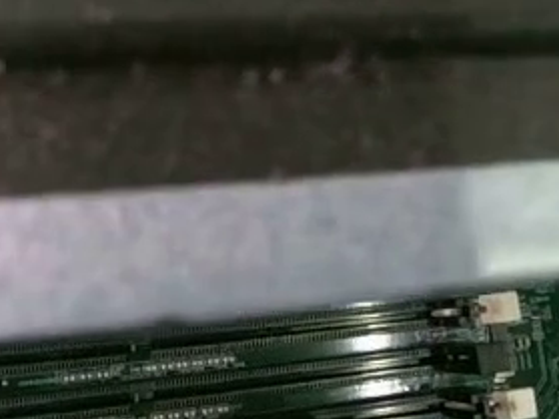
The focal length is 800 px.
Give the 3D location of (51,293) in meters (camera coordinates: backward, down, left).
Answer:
(-0.029, 0.003, 0.008)

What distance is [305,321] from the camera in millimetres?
182

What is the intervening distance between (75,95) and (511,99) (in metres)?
0.018

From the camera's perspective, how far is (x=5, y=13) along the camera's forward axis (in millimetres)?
29

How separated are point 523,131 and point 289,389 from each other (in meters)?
0.151

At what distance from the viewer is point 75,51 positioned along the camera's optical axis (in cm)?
3.0

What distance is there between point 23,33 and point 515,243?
2.2cm

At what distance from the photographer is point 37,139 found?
0.029 metres

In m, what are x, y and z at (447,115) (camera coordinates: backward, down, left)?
(-0.034, -0.004, -0.007)

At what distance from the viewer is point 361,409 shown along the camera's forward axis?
7.14 inches

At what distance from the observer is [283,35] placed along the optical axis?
31 mm

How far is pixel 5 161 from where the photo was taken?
0.029 meters

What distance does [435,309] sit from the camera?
18.8 centimetres

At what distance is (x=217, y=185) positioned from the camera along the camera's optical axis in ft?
0.101

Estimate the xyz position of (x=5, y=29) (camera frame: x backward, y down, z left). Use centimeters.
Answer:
(-2.9, -0.7, 1.0)

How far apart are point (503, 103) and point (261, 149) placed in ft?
0.036
